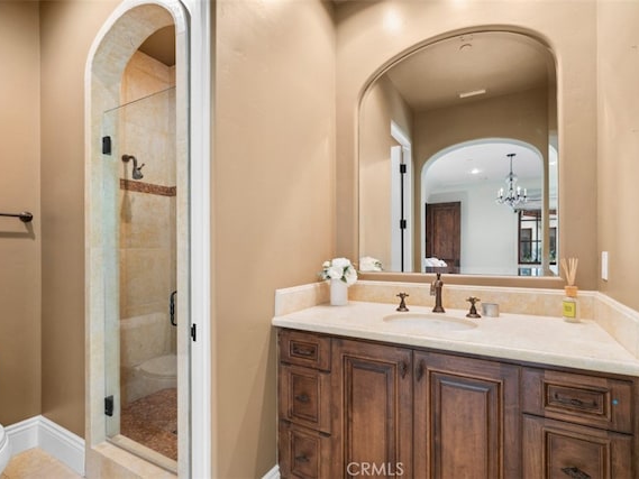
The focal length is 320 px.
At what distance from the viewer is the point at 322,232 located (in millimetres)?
2018

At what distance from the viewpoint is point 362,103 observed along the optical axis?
212 cm

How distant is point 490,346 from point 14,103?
284 centimetres

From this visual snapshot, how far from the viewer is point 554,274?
157 cm

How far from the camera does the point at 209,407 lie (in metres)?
1.33

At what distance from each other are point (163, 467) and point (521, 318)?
189cm

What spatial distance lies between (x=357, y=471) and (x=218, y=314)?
2.96ft

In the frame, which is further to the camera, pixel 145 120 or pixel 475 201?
pixel 145 120

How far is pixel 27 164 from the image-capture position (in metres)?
2.05

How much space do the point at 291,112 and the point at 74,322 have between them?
1710 millimetres

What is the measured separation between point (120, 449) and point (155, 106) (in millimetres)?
2122

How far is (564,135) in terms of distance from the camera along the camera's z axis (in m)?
1.54

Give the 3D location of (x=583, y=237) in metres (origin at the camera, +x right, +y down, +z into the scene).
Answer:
(1.25, -0.01, 1.49)

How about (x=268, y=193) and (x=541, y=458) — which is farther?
(x=268, y=193)

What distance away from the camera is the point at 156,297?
2341mm

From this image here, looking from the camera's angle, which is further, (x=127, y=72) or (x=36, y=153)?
(x=127, y=72)

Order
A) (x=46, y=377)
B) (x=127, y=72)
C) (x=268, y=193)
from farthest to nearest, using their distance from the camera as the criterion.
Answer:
1. (x=127, y=72)
2. (x=46, y=377)
3. (x=268, y=193)

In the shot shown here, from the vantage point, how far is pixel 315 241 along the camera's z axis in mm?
1935

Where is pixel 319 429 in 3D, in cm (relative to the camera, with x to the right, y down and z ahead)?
(0, 86, 147)

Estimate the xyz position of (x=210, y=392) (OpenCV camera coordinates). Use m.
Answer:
(-0.44, 0.62, 1.33)

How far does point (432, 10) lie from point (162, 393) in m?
2.86

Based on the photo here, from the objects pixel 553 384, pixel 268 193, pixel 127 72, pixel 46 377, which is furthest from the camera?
pixel 127 72

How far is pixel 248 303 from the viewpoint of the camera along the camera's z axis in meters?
1.48
